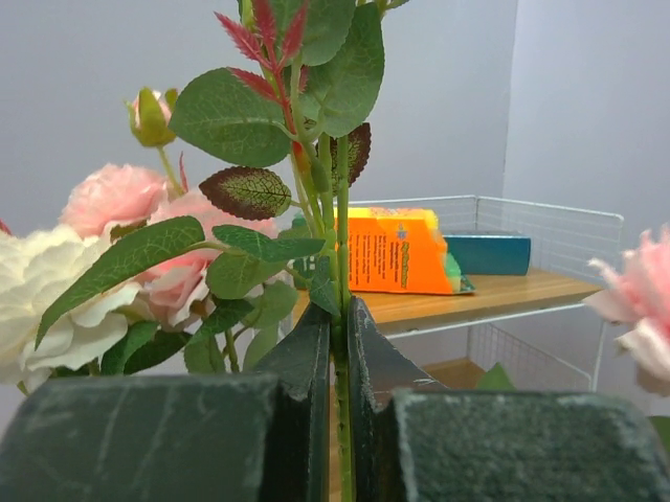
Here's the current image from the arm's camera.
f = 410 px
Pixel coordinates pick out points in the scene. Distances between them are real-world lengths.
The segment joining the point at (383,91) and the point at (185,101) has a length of 0.436 metres.
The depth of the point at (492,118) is 0.568 metres.
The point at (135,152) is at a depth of 0.423 metres.
